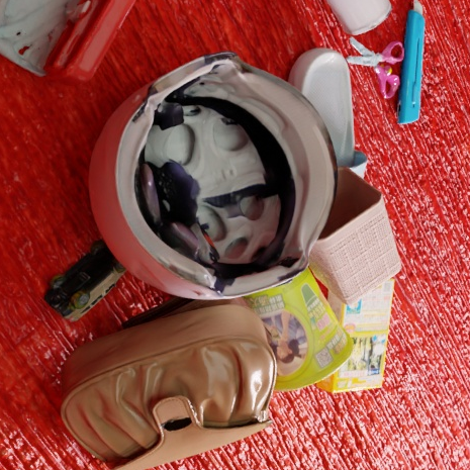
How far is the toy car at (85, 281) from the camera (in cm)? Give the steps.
Edges: (53, 309), (114, 257)
Real size ≈ 7.7 cm
Apparent size = √((114 − 53)² + (309 − 257)²) = 80 px
Focal length ≈ 930 px
Distance = focal length × real size / apparent size = 930 × 7.7 / 80 = 89.5 cm
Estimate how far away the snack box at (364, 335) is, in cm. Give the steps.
Edges: (385, 281), (373, 388)
Real size ≈ 13.3 cm
Apparent size = √((385 − 373)² + (388 − 281)²) = 108 px
Distance = focal length × real size / apparent size = 930 × 13.3 / 108 = 114.5 cm
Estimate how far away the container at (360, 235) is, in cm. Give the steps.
Edges: (348, 168), (348, 304)
Real size ≈ 14.6 cm
Apparent size = 304 − 168 = 136 px
Distance = focal length × real size / apparent size = 930 × 14.6 / 136 = 99.8 cm
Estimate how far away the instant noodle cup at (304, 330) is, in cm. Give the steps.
Edges: (279, 285), (322, 380)
Real size ≈ 11.4 cm
Apparent size = √((322 − 279)² + (380 − 285)²) = 104 px
Distance = focal length × real size / apparent size = 930 × 11.4 / 104 = 101.9 cm
